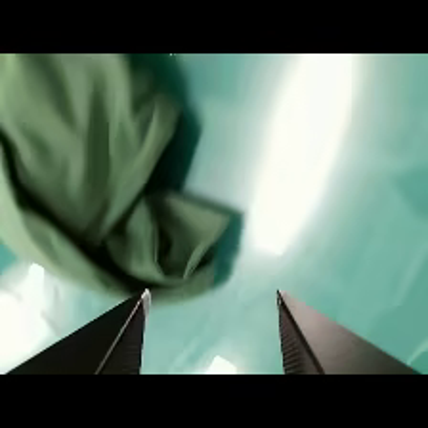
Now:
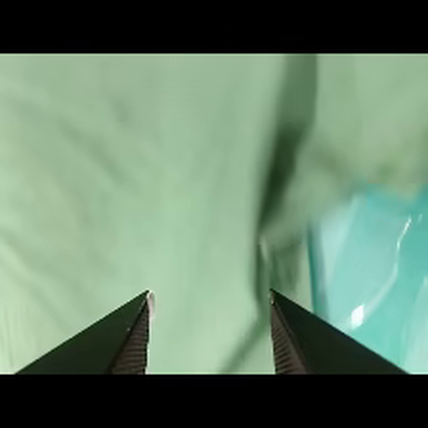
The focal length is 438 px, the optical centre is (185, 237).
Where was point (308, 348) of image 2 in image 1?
on the gripper
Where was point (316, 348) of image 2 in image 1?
on the gripper
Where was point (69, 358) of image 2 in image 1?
on the gripper
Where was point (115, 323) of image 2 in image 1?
on the gripper
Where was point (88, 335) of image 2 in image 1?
on the gripper
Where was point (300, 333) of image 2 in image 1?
on the gripper
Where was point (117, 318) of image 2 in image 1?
on the gripper
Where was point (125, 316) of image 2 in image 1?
on the gripper
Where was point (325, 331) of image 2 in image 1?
on the gripper
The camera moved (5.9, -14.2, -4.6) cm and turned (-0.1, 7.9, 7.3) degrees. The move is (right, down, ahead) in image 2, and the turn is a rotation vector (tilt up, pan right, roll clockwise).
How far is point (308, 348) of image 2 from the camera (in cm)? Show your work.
In image 1: it moves with the camera, so can't triangulate
Estimated depth: about 11.9 cm
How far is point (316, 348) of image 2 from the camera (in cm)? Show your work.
In image 1: it moves with the camera, so can't triangulate
Estimated depth: about 11.6 cm
